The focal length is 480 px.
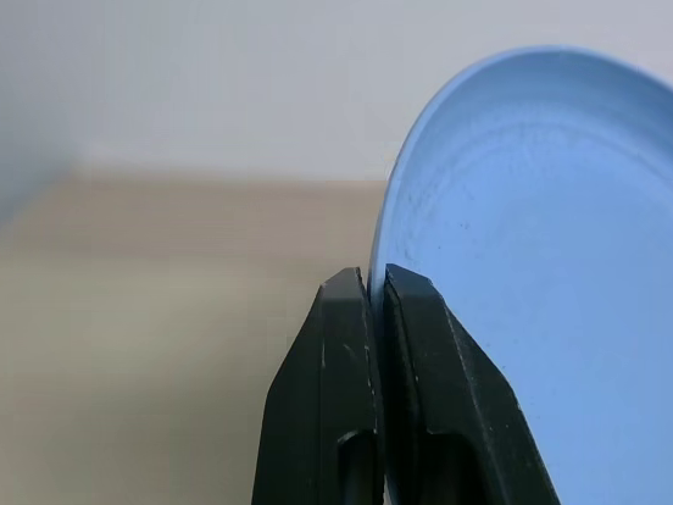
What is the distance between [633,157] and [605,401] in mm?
94

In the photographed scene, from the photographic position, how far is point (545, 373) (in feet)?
0.42

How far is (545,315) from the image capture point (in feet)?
0.44

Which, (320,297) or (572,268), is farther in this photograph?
(572,268)

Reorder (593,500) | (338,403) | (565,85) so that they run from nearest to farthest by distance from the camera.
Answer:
(338,403) < (593,500) < (565,85)

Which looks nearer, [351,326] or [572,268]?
[351,326]

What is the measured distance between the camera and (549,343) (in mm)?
132

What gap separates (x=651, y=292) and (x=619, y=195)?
0.113ft

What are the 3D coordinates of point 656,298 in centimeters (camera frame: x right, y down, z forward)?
(10.5, 1.5, 15.9)

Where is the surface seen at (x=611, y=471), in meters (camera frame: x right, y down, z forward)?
(0.069, 0.055, 0.123)

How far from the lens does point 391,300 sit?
0.261 ft

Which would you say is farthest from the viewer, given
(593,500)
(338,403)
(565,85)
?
(565,85)

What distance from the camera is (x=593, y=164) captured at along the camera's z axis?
6.56 inches

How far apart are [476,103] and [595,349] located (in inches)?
3.09

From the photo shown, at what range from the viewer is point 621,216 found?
16.5 centimetres

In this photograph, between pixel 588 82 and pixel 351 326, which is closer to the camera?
pixel 351 326

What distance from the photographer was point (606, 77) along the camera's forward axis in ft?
0.53

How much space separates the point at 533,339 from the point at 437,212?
0.04 metres

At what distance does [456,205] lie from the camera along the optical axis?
135 mm

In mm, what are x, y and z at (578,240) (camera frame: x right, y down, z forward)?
(76, -4, 152)

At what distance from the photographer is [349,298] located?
8.0cm

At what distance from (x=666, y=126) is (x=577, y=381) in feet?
0.34

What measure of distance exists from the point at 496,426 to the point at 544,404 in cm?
7.1
